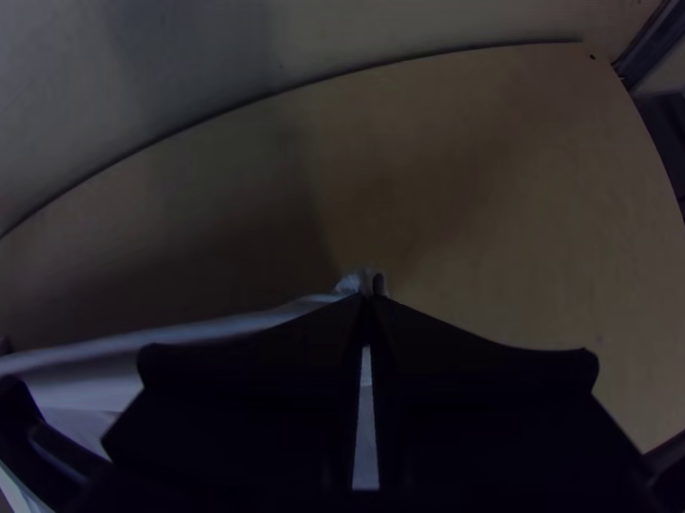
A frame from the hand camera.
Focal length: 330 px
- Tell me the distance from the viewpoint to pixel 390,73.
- Pixel 390,73 sits about 21.0cm away.
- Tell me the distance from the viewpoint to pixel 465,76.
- Pixel 465,76 sits about 20.4cm away.
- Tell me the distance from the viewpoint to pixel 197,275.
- Pixel 197,275 sits about 20.6cm away.
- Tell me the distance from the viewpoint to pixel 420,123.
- Pixel 420,123 sits about 20.3cm away.
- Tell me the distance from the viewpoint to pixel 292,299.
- Pixel 292,299 sits about 19.8cm away.
